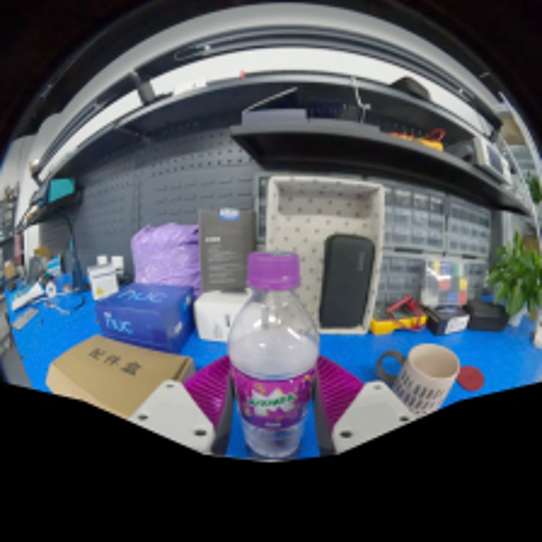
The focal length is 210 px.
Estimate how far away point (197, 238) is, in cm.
50.4
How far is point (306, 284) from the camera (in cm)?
52.7
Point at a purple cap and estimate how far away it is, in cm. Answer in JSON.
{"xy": [267, 269], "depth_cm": 10.8}
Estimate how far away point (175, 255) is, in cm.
49.3
